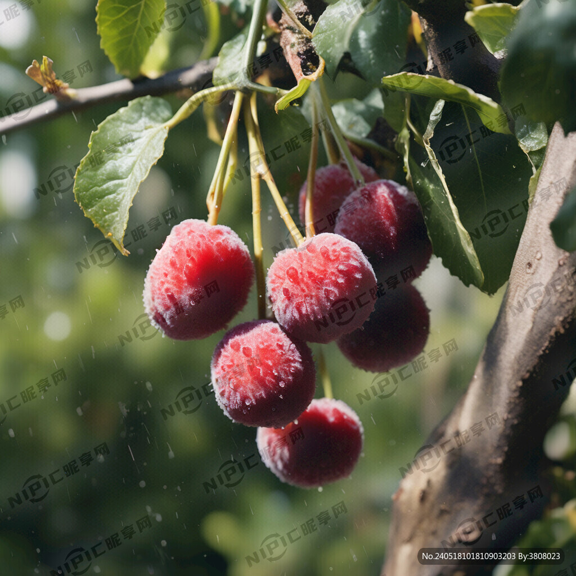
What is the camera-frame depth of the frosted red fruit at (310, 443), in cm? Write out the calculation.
Edges: (256, 443), (363, 443)
Physical span parallel to the image plane ≈ 2.5 cm
Span in pixels = 363 − 256 = 107 px
Focal length ≈ 2070 px
Distance from the camera = focal length × physical span ÷ span in pixels = 2070 × 2.5 ÷ 107 = 48.4 cm
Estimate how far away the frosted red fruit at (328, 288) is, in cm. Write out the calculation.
Edges: (266, 288), (376, 288)
Physical span parallel to the image plane ≈ 2.4 cm
Span in pixels = 376 − 266 = 110 px
Distance from the camera = focal length × physical span ÷ span in pixels = 2070 × 2.4 ÷ 110 = 45.2 cm
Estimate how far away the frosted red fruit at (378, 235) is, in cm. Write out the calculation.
Edges: (353, 191), (425, 268)
Physical span parallel to the image plane ≈ 2.3 cm
Span in pixels = √((425 − 353)² + (268 − 191)²) = 105 px
Distance from the camera = focal length × physical span ÷ span in pixels = 2070 × 2.3 ÷ 105 = 45.3 cm
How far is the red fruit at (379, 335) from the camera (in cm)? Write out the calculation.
Edges: (353, 366), (423, 298)
Physical span parallel to the image plane ≈ 2.2 cm
Span in pixels = √((423 − 353)² + (366 − 298)²) = 98 px
Distance from the camera = focal length × physical span ÷ span in pixels = 2070 × 2.2 ÷ 98 = 46.5 cm
